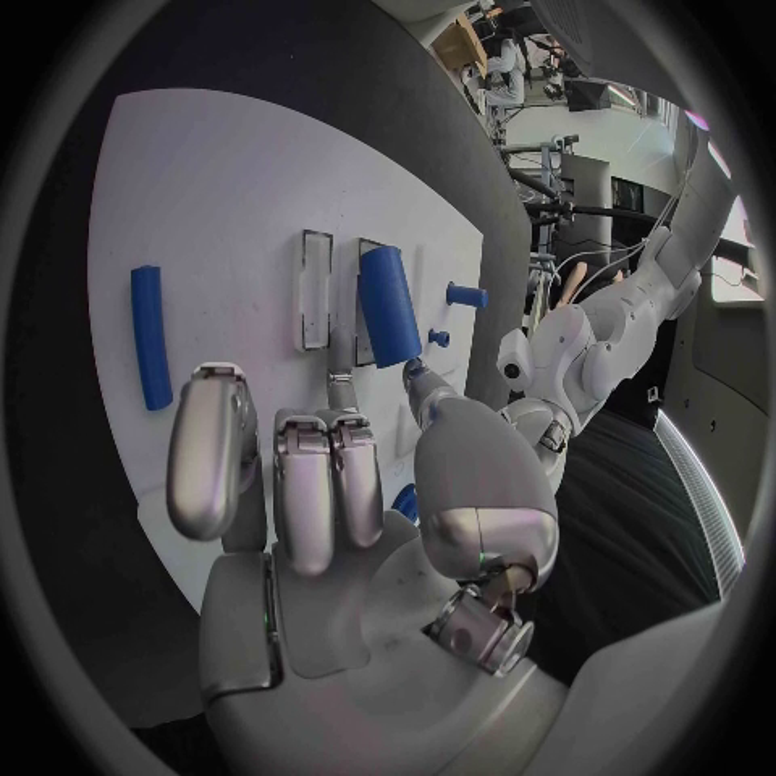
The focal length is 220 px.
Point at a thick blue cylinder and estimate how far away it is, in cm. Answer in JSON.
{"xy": [383, 291], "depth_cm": 12.4}
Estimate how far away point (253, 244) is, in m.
0.095
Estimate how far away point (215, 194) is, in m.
0.073
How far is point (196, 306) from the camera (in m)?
0.082
